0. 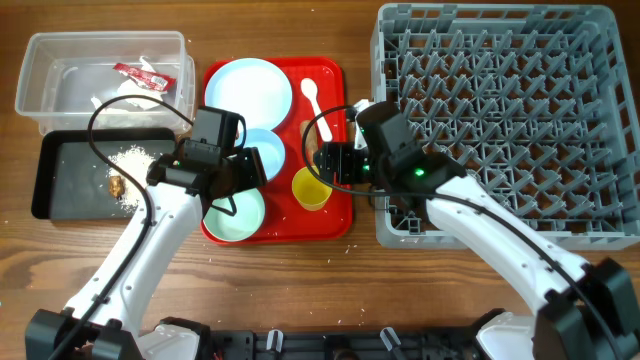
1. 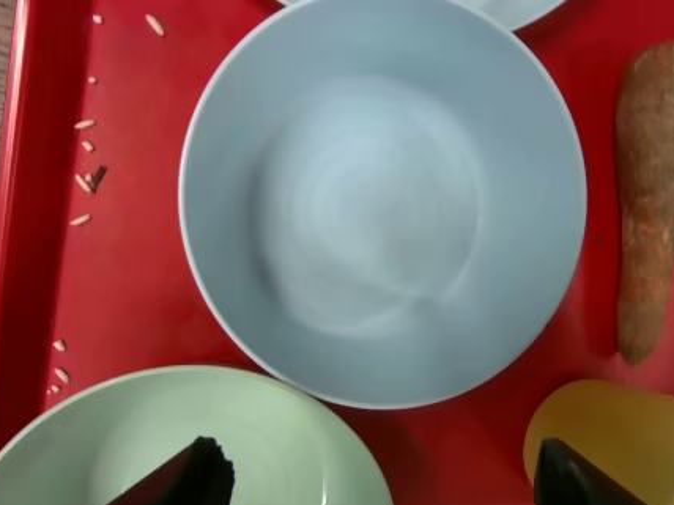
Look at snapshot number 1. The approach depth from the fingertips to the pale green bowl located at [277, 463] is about 72 millimetres.
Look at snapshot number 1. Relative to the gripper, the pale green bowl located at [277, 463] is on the left.
